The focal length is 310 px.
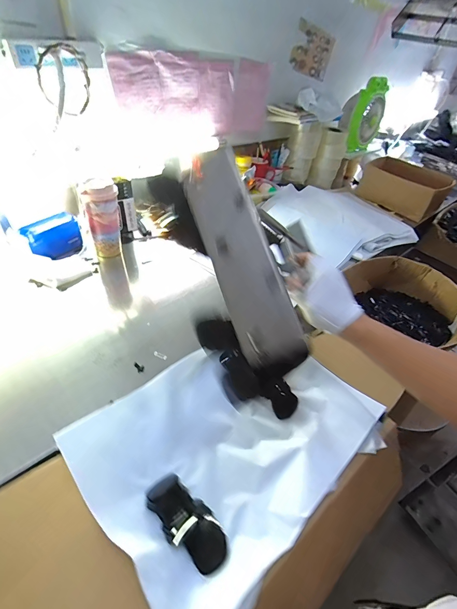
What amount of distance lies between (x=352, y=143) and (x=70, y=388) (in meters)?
1.381

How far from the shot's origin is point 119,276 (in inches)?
34.60

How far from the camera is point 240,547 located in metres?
0.404

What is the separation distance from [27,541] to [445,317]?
3.512ft

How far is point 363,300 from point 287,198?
475 millimetres

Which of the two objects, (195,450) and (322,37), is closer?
(195,450)

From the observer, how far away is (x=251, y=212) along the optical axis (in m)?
0.299

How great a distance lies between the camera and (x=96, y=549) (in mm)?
390

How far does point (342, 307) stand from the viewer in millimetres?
405

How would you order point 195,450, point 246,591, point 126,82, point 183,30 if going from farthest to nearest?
point 183,30 → point 126,82 → point 195,450 → point 246,591

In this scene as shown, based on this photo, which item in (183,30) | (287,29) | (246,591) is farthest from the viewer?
(183,30)

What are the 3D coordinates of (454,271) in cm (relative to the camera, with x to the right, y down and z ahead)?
(89.1, -13.2, 122.6)

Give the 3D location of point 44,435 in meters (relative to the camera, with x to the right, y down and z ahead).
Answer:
(-0.283, 0.201, 0.476)

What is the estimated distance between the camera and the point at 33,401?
517 mm

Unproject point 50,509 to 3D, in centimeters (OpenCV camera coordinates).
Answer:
(-23.3, 26.7, 40.5)

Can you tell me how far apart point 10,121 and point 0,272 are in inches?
13.11

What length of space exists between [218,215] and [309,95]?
3.441 ft

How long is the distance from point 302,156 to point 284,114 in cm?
20.9

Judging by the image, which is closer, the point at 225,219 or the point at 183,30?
the point at 225,219

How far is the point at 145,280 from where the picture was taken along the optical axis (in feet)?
3.334

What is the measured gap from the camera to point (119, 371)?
1.864ft

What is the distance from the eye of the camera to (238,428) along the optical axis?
51.9 centimetres

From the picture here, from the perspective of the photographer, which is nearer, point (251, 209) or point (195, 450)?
point (251, 209)
